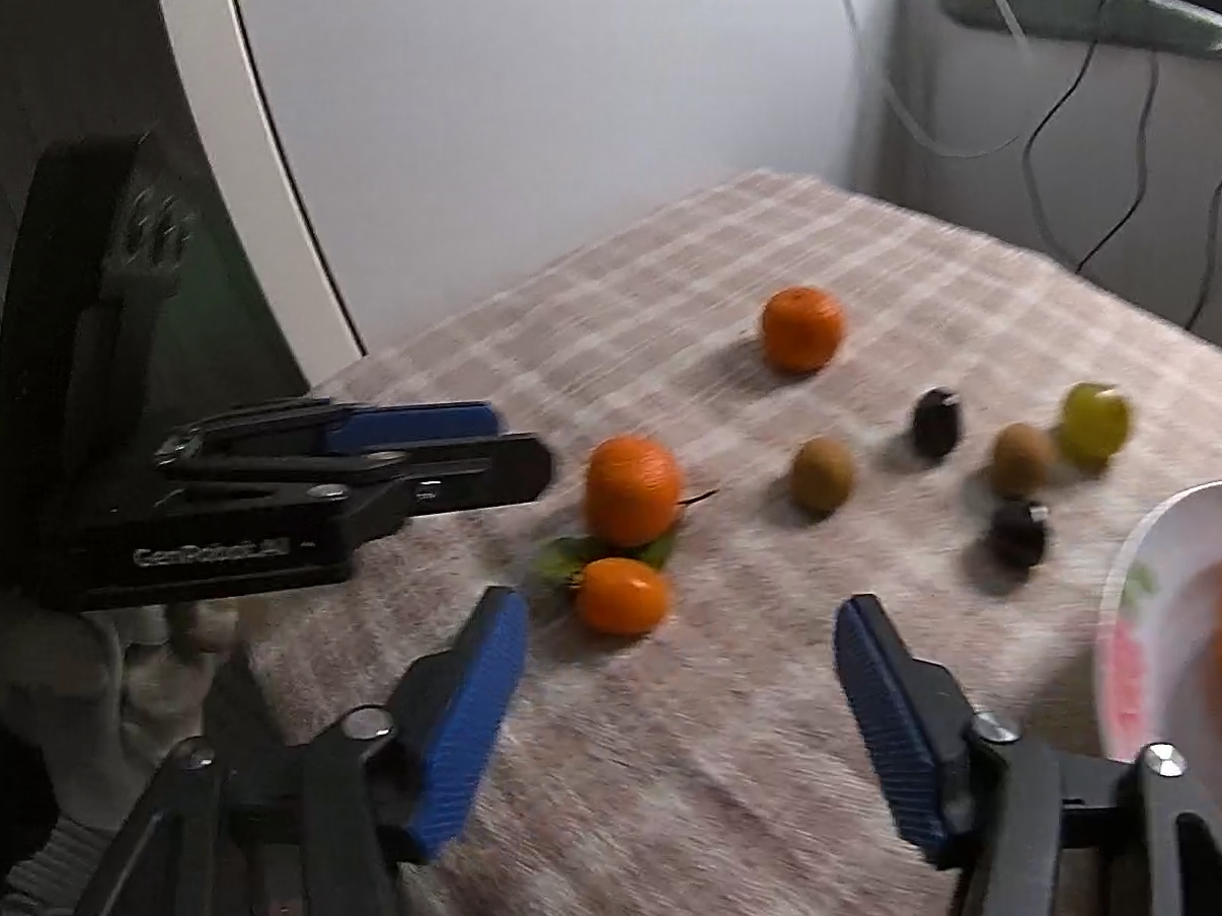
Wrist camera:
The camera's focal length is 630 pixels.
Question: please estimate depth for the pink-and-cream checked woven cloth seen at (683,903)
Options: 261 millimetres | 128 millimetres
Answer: 128 millimetres

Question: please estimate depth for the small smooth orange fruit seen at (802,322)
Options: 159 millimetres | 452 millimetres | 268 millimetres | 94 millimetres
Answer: 268 millimetres

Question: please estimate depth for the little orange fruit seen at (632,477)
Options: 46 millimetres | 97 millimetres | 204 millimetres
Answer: 204 millimetres

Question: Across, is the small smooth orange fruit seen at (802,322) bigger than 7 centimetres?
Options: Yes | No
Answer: No

